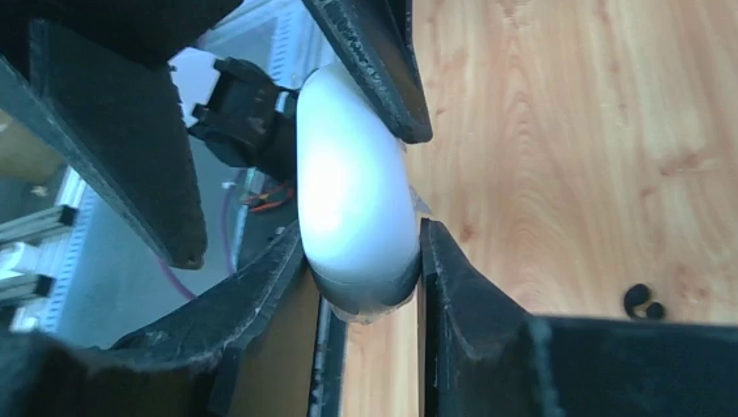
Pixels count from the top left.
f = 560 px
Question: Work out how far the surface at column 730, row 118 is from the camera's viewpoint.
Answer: about 378 mm

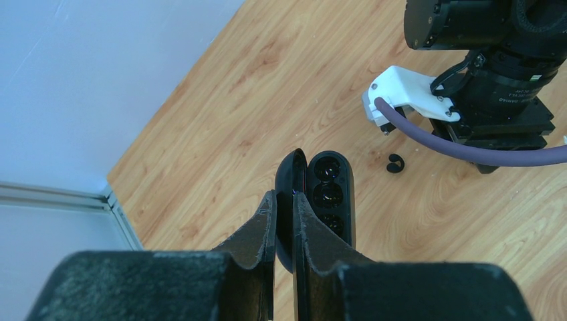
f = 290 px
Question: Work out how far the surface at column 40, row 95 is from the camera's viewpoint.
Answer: about 477 mm

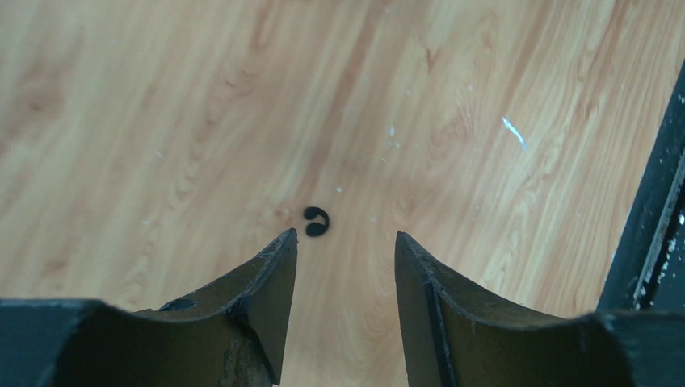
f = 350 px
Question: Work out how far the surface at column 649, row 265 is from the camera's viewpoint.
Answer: about 290 mm

